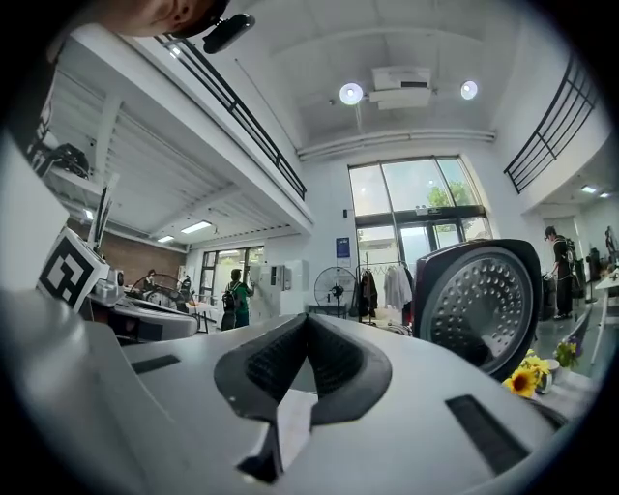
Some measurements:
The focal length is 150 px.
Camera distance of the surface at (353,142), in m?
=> Its depth is about 3.32 m.
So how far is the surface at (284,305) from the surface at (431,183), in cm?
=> Looks like 457 cm.
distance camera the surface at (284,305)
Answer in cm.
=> The depth is 277 cm.
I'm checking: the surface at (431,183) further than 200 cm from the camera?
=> Yes.
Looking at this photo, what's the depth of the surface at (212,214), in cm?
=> It's about 286 cm away.
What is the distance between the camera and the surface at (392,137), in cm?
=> About 299 cm from the camera.
